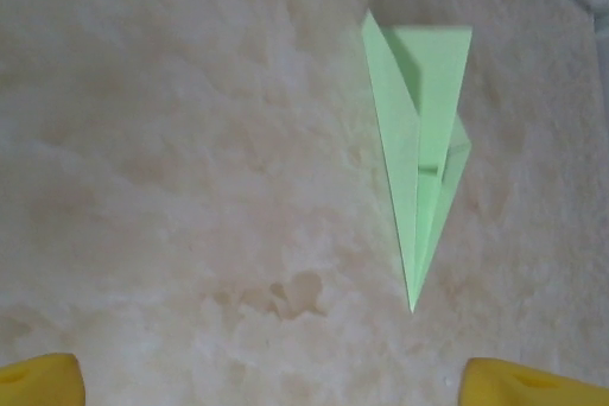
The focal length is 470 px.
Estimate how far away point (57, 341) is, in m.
0.192
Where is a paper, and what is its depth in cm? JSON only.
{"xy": [416, 63], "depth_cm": 32.2}
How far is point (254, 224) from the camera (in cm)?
26.2
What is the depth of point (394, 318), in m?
0.321
